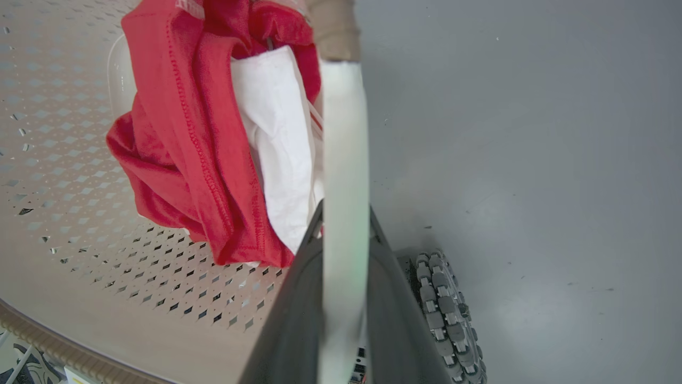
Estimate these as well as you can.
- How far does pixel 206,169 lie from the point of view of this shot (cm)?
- 17.0 cm
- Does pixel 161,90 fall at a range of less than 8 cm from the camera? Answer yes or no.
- No
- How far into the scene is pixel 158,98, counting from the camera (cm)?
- 15.9 cm
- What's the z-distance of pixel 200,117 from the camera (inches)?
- 6.4 in
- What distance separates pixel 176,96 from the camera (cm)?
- 15.3 cm
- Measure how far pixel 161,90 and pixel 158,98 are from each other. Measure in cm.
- 0.6 cm
